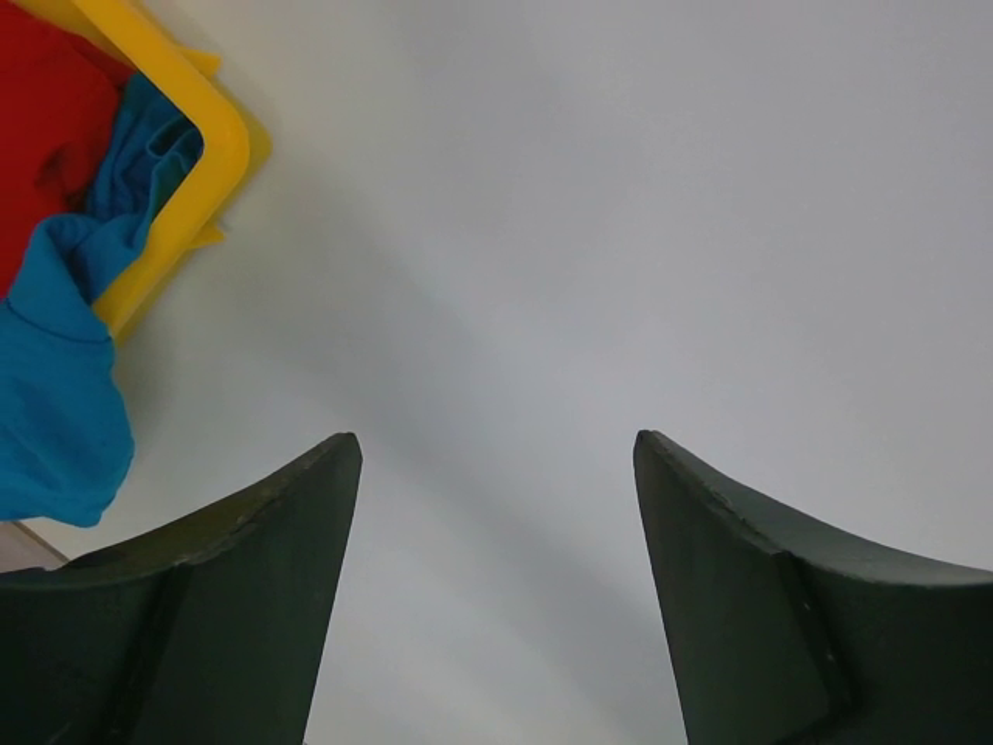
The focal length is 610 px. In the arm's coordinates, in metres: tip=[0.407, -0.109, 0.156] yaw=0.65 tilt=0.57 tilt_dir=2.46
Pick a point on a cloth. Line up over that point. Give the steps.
Cloth: at (67, 446)
Spot straight below the gripper: (544, 317)
Offset right in the image ≈ -0.195 m
Offset up in the image ≈ -0.043 m
Image right, in the arm's axes = (cos(yaw), sin(yaw)) = (cos(0.65), sin(0.65)) = (0.796, 0.605)
Image up, in the arm's axes = (-sin(yaw), cos(yaw)) = (-0.605, 0.796)
Move = offset right × image right + offset up × image up = -0.195 × (0.796, 0.605) + (-0.043) × (-0.605, 0.796) = (-0.129, -0.152) m
New position = tip + move = (0.407, -0.109) + (-0.129, -0.152) = (0.278, -0.261) m
Length of the move = √((-0.129)² + (-0.152)²) = 0.199 m
Already lined up (within 0.02 m)? 0.199 ≥ 0.02, so no
